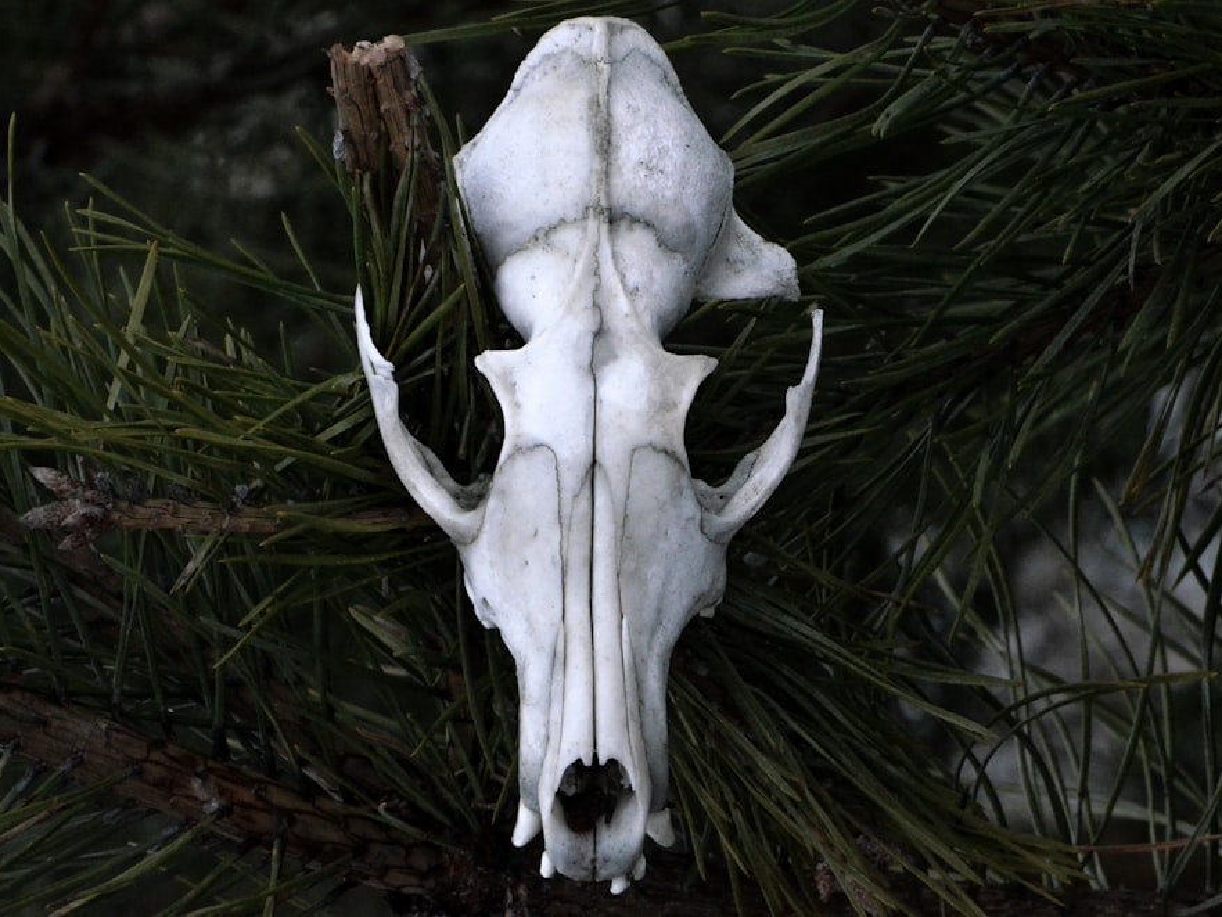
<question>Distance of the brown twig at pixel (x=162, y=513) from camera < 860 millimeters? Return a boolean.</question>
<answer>True</answer>
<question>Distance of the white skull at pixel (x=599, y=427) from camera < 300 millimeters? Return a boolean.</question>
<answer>False</answer>
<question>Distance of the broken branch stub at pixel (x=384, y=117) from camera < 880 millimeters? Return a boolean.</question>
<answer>True</answer>
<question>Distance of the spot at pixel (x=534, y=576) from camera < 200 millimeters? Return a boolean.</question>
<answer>False</answer>
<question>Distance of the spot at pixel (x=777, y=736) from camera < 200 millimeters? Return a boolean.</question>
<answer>False</answer>
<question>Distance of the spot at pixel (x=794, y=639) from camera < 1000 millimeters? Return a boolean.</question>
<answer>True</answer>
